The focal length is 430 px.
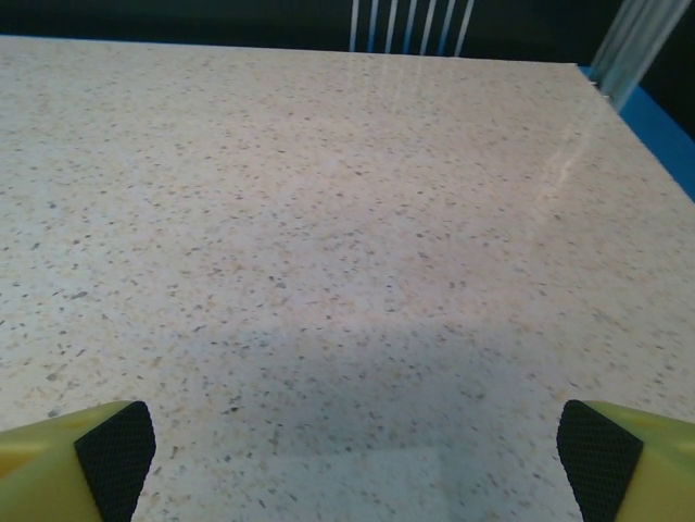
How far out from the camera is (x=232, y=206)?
0.866 ft

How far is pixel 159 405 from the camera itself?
0.183 meters

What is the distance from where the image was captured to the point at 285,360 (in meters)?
0.202

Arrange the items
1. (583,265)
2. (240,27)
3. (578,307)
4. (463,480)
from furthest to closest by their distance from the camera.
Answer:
(240,27) → (583,265) → (578,307) → (463,480)

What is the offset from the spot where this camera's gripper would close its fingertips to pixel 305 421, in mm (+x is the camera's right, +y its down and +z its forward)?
(-20, 33, 92)

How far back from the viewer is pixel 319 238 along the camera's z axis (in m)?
0.253

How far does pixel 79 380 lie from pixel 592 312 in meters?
0.261

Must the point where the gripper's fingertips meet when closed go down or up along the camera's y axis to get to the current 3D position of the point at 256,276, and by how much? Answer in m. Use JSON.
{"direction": "up", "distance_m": 0.028}

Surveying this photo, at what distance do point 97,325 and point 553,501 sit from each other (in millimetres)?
219

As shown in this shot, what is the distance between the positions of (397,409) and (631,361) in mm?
128

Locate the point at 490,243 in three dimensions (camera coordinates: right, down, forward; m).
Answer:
(0.087, -0.014, 0.263)

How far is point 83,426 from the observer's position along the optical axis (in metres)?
0.077

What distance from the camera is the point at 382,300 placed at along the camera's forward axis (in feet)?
0.751

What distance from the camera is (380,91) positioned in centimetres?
36.8

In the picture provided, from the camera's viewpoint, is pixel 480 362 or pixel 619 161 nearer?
pixel 480 362

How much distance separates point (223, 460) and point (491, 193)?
0.764 ft

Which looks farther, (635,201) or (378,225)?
(635,201)

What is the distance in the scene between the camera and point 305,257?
24.3 cm

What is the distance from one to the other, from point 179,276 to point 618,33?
473 mm

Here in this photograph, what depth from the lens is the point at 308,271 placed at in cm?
23.7

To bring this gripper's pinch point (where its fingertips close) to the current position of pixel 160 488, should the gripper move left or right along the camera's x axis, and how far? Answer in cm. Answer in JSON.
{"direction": "left", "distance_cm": 7.4}

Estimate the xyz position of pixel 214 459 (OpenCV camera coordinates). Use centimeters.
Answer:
(-5.5, 7.9, 17.1)

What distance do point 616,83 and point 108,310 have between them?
19.80 inches

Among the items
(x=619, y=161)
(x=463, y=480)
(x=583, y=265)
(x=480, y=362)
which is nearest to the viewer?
(x=463, y=480)

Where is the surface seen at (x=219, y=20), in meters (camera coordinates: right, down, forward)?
(-0.124, -0.235, 0.405)

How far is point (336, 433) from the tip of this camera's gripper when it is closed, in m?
0.097
